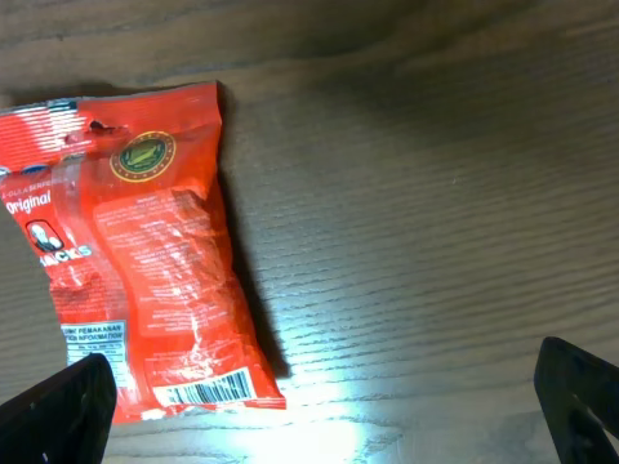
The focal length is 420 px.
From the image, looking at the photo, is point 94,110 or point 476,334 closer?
point 94,110

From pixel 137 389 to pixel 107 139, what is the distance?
11.5 centimetres

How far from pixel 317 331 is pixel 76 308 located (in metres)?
0.116

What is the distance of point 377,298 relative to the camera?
212mm

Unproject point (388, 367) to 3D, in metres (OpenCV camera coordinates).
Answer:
(0.041, 0.071, 0.216)

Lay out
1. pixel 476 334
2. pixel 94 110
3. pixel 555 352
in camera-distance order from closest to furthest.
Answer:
pixel 555 352, pixel 94 110, pixel 476 334

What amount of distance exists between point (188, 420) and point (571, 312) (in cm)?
20.8

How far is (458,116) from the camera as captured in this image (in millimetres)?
197

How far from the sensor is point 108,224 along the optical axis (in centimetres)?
17.7

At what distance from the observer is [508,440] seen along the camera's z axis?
21.8 cm

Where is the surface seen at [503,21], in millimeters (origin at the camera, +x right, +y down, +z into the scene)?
(90, -97, 190)

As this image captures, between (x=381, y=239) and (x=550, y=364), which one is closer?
(x=550, y=364)

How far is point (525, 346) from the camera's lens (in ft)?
0.691

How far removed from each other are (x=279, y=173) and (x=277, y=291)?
0.197 ft

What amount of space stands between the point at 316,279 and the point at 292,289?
0.045ft

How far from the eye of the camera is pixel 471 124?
0.647 ft

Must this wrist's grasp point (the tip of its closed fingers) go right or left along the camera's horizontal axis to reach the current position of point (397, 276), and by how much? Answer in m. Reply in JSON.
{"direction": "right", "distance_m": 0.043}

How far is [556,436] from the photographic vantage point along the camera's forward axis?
0.088m

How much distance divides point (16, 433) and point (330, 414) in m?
0.178

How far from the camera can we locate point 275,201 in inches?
8.18

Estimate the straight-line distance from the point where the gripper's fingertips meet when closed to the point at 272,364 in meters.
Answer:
0.131

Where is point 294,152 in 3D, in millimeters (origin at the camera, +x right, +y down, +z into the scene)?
(-7, -39, 204)

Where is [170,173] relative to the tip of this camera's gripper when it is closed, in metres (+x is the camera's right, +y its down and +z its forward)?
(-0.060, -0.059, 0.083)

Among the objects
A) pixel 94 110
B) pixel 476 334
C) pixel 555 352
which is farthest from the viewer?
pixel 476 334

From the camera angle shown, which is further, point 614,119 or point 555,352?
point 614,119

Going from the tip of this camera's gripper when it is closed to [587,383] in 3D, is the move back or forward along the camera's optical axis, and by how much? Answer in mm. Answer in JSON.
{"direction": "back", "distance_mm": 18}

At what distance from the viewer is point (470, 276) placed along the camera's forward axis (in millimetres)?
207
